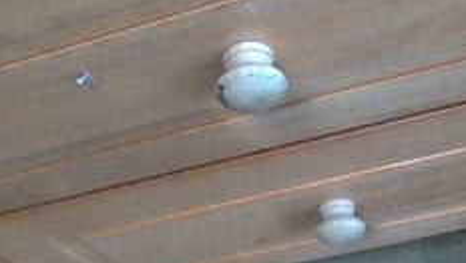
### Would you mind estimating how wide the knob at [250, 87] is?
0.022m

